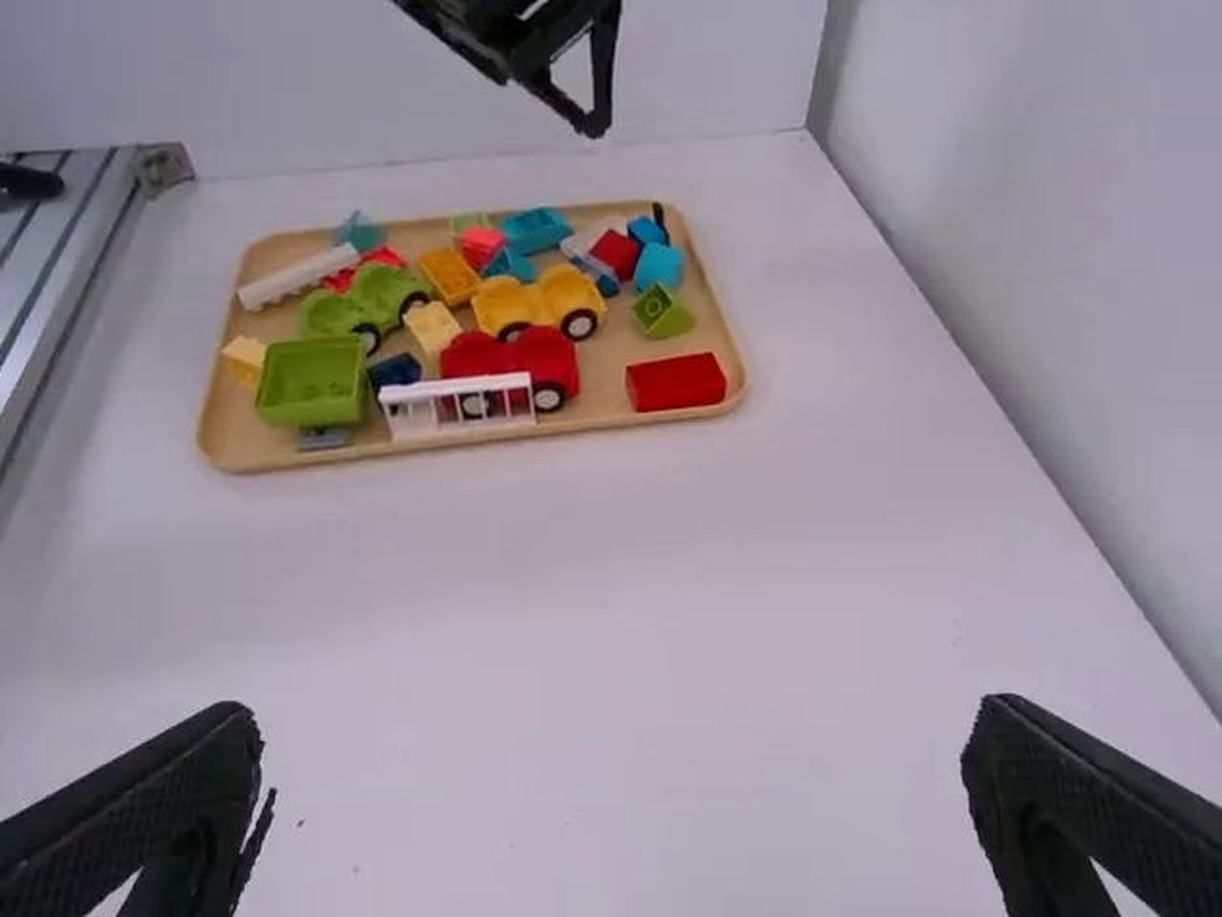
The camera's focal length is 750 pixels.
### Horizontally in the image, is the green box seen at [312, 383] on the left or the right of the red rectangular block seen at [690, 381]?
left

### in this photo, which way does the green box seen at [312, 383] have to slide to end up at the car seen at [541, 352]: right or left?
right

### Does the red rectangular block seen at [690, 381] have a width above 5 centimeters?
no

